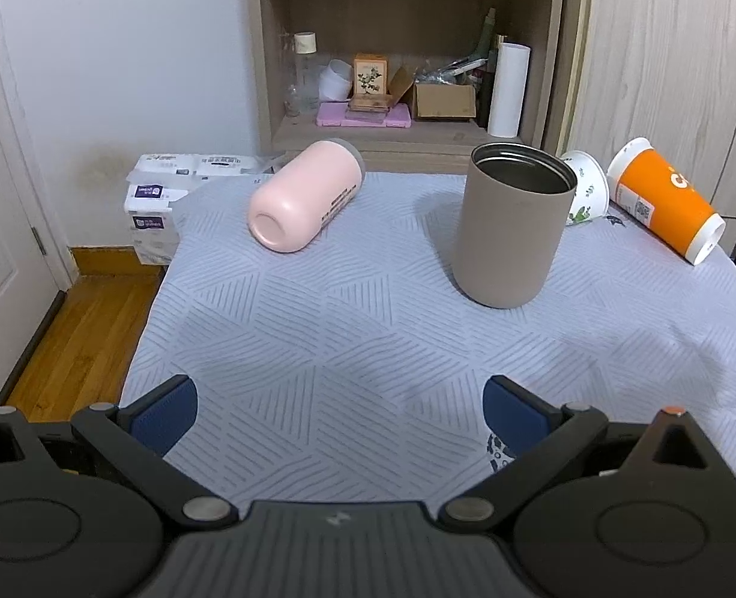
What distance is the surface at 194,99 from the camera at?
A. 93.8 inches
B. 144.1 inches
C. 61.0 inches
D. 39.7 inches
D
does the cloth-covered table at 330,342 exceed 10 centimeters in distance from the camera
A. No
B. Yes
B
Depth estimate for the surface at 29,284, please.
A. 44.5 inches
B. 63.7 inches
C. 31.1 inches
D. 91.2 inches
A
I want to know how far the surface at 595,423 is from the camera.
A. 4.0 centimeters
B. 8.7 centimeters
B
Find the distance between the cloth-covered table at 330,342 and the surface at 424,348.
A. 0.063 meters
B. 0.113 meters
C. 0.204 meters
A
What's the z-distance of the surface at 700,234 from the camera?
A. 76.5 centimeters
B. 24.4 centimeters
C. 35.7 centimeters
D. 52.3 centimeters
C
